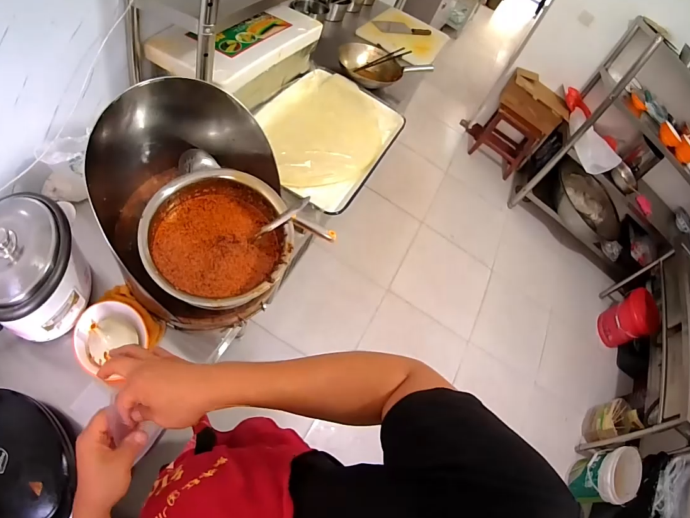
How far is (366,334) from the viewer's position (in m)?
1.699

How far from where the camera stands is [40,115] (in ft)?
1.996

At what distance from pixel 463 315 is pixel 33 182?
1.939 metres

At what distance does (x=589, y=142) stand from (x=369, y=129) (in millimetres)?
1678

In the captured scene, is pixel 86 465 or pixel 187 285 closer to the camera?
pixel 86 465

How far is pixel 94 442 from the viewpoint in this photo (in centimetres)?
32.5

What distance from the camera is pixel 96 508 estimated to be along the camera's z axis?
0.288 m

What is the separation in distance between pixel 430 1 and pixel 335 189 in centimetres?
244.5

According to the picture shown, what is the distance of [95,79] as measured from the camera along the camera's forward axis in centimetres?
71.0

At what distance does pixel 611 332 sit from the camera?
216.5 cm

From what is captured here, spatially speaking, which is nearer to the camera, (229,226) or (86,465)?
(86,465)

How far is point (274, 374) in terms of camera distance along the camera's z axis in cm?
37.0

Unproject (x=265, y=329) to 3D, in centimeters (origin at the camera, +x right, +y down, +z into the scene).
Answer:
(-32.8, 29.6, 156.9)

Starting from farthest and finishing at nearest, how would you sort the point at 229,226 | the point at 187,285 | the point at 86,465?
the point at 229,226
the point at 187,285
the point at 86,465

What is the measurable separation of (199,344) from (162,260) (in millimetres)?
240

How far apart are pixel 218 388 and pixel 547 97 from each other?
2524 millimetres

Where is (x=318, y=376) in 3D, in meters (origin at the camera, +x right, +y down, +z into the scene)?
(-0.026, 0.119, 0.379)

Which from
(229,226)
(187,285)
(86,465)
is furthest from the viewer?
(229,226)

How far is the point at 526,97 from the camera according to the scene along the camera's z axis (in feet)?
6.981

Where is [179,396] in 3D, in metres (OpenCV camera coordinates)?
(-0.166, 0.142, 0.350)

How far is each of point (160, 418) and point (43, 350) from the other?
56.8 centimetres

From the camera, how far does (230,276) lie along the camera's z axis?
25.78 inches
